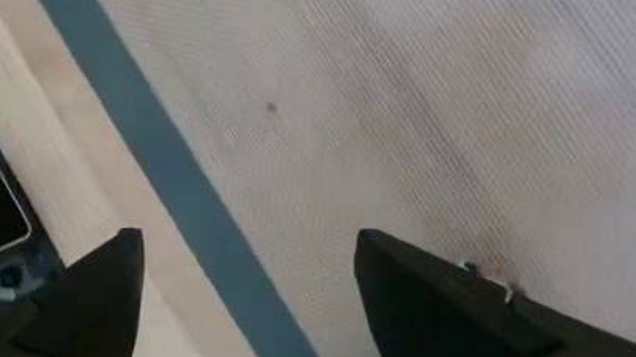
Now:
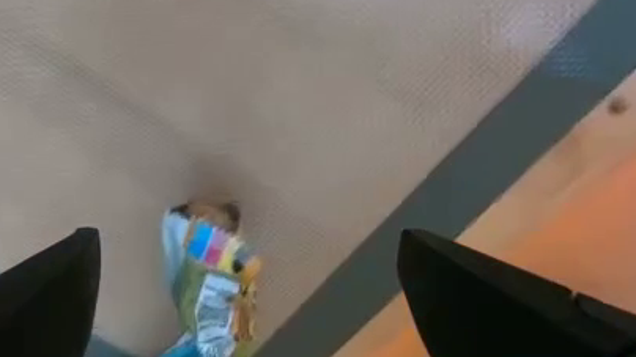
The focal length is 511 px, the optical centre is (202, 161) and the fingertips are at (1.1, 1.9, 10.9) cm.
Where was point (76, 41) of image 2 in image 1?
[428, 81]
